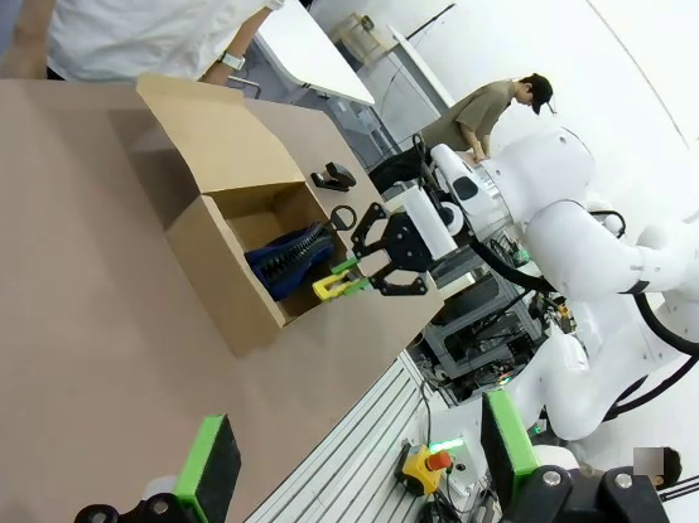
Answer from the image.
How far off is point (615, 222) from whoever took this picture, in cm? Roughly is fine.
About 212 centimeters.

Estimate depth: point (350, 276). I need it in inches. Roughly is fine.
About 26 inches.

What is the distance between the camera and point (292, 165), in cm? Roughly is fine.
About 71 centimeters.

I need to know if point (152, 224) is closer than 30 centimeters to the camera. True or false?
False.

